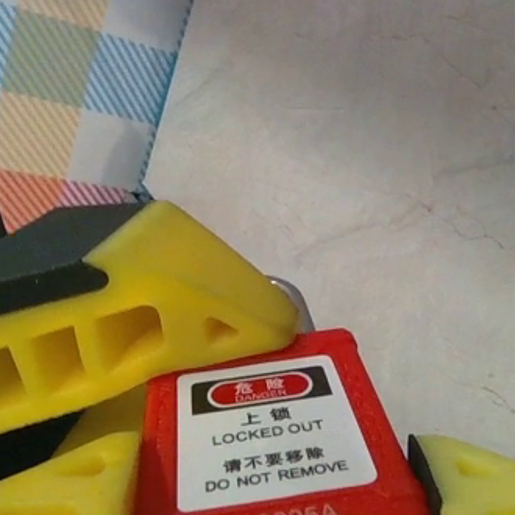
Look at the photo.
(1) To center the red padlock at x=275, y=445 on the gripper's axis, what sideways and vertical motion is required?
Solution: left 0.1 cm; up 0.9 cm
